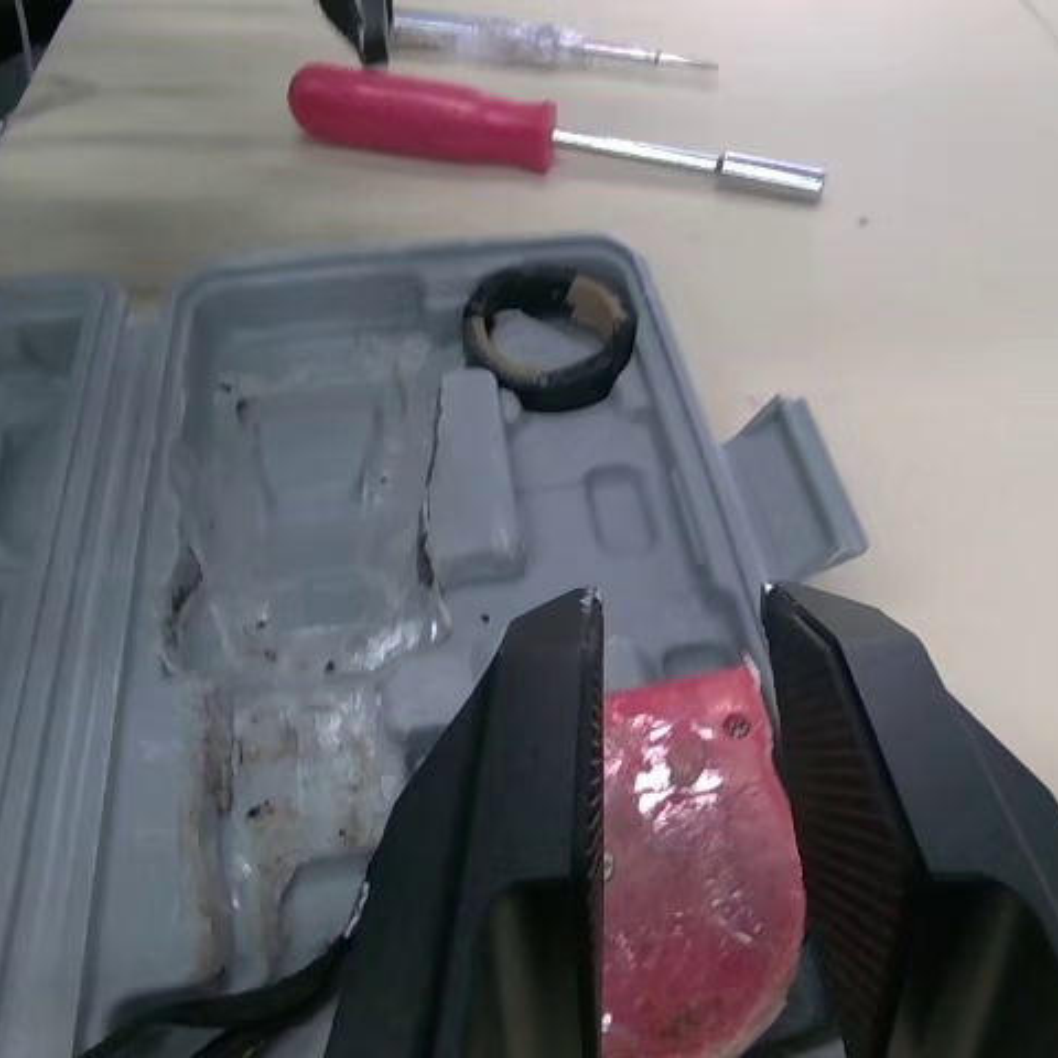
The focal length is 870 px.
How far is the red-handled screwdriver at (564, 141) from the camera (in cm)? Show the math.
True size ≈ 17.8 cm
Edge pixels: (290, 96), (823, 185)
Size in the image = √((823 - 290)² + (185 - 96)²) = 540 px
Depth = focal length × true size / size in the image = 870 × 17.8 / 540 = 28.7 cm
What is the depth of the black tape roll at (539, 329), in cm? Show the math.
True size ≈ 4.5 cm
Edge pixels: (476, 289), (615, 378)
Size in the image = √((615 - 476)² + (378 - 289)²) = 165 px
Depth = focal length × true size / size in the image = 870 × 4.5 / 165 = 23.7 cm
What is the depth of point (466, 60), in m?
0.329
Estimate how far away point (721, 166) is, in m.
0.296
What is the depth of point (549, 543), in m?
0.194
